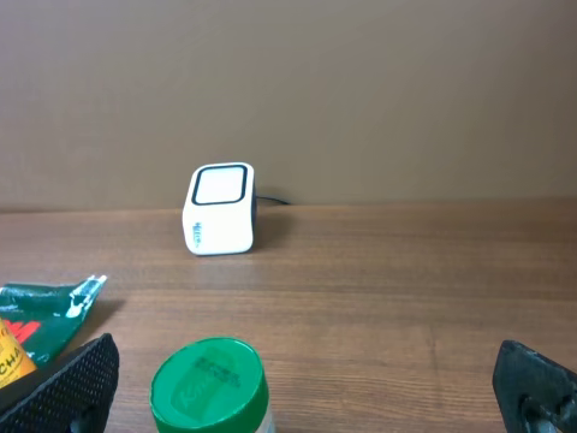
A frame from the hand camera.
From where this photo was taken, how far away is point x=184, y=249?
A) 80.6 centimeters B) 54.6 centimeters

B

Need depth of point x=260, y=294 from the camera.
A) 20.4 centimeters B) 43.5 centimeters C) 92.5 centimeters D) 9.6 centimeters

B

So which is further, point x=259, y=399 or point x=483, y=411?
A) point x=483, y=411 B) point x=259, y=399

A

